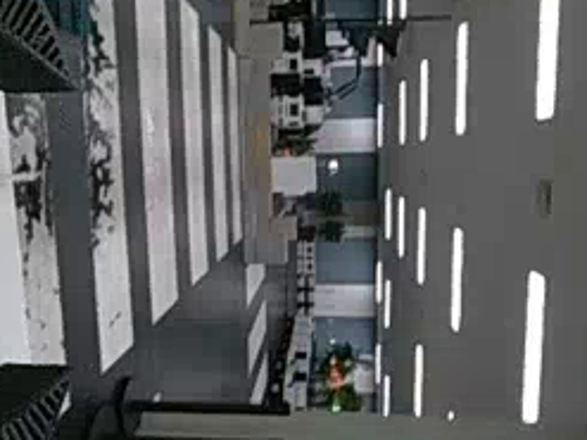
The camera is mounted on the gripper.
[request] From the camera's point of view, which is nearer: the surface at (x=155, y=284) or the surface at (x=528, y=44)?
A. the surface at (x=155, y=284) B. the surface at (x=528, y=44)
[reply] A.
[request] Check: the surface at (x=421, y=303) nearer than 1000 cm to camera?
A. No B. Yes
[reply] B.
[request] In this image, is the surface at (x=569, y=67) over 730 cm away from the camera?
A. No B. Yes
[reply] A.
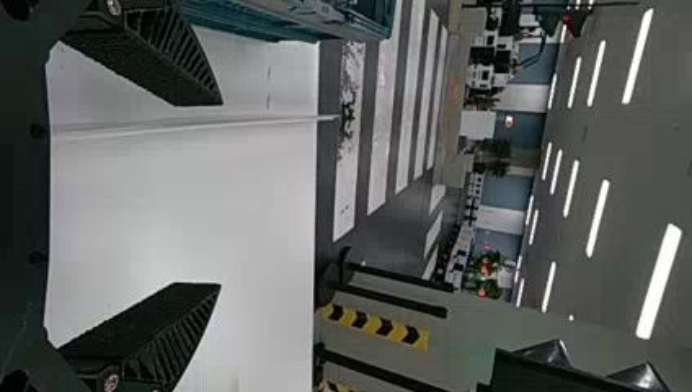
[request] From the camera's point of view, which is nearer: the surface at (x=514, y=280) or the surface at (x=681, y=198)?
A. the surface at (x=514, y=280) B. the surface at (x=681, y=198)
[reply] B.
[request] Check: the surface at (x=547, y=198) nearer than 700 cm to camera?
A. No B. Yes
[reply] A.
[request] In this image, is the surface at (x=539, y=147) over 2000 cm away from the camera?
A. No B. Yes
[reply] A.
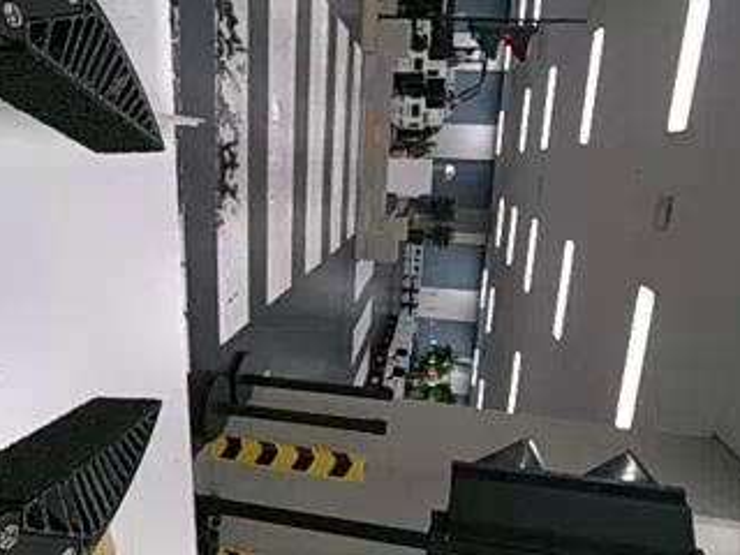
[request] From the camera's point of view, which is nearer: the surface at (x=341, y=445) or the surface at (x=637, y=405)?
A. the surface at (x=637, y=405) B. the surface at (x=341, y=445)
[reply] B.
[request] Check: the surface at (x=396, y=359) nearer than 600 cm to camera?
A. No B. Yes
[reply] A.
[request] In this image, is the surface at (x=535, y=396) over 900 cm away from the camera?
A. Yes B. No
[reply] B.
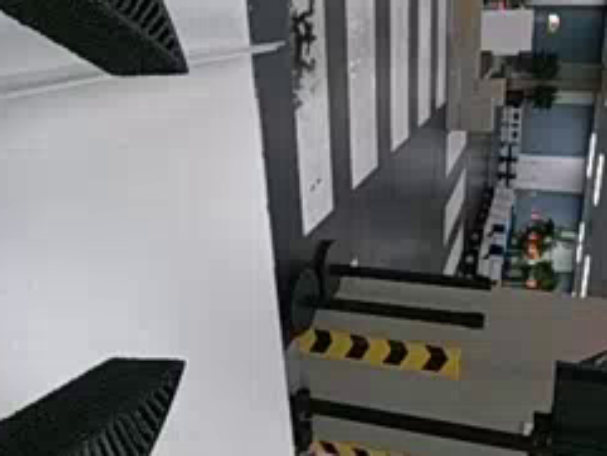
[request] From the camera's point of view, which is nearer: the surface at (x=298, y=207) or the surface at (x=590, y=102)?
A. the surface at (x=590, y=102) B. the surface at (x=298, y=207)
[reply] B.
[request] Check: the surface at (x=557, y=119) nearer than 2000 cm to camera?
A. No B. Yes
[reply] B.
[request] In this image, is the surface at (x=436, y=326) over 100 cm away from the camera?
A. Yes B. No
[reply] A.
